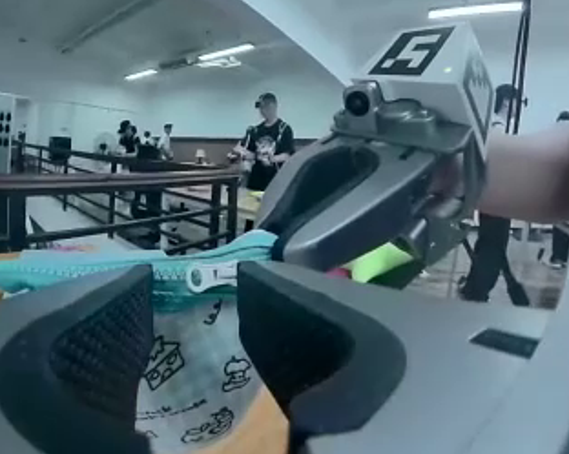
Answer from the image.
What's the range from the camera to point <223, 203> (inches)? 72.3 inches
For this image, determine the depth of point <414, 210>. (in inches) 6.6 inches
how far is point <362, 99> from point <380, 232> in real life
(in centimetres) 8.9 centimetres
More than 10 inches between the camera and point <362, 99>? no
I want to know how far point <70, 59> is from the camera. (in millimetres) 3786 millimetres
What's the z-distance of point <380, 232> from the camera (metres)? 0.156 metres
